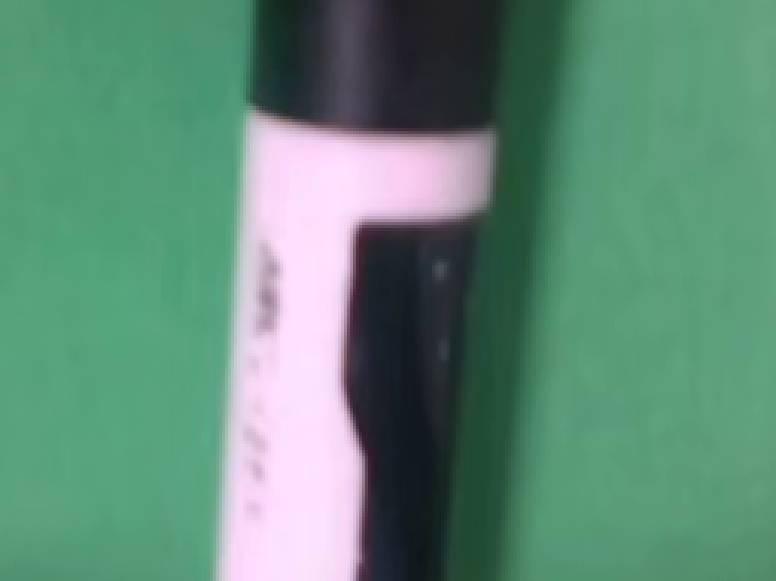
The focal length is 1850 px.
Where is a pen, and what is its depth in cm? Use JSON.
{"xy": [372, 147], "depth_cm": 10.9}
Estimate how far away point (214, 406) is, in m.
0.134
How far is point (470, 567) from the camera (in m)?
0.138
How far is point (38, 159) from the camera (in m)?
0.128
